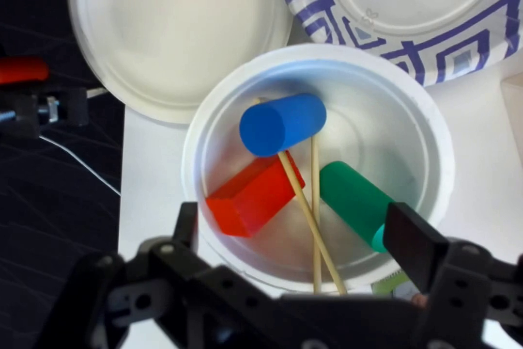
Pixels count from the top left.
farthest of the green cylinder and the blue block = The green cylinder.
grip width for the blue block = 1.0 inches.
